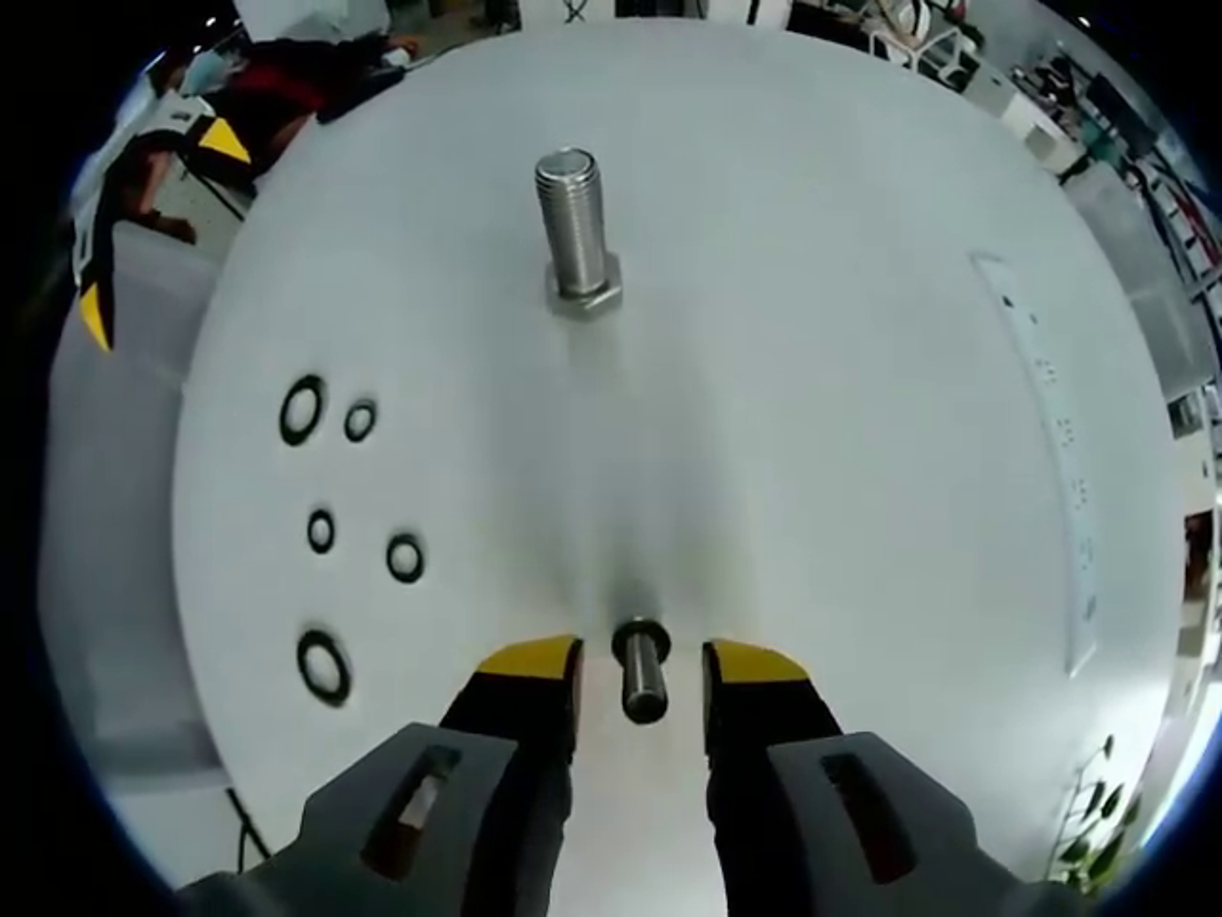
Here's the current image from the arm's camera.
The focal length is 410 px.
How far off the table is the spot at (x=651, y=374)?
0.0cm
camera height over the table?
13.7cm
